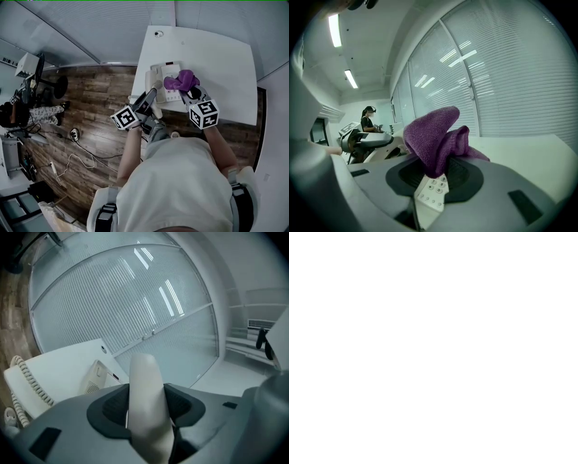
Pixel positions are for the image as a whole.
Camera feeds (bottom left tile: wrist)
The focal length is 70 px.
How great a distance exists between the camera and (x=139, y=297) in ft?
1.916

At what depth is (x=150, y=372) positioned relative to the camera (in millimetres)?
104

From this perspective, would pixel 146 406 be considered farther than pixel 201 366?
No

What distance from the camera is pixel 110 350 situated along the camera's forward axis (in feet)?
2.013

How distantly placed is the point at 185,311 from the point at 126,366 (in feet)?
2.953

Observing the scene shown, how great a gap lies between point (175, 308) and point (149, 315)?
1.031 ft

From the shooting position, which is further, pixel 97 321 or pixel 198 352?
pixel 198 352

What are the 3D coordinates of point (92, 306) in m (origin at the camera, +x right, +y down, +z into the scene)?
(-0.446, -0.357, 0.501)

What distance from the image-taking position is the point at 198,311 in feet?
2.569

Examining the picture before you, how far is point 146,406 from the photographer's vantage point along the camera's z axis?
7.0 centimetres

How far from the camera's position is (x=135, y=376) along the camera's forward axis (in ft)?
0.330

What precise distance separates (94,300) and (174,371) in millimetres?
1125

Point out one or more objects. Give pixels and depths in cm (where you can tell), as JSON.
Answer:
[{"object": "cream handset", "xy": [146, 409], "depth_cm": 6.8}, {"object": "coiled cord", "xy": [28, 379]}]

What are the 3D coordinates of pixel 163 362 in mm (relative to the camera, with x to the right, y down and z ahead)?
(205, 159, 772)

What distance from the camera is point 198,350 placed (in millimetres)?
892

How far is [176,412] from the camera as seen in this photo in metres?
0.060

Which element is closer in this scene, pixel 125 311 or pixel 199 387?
pixel 125 311
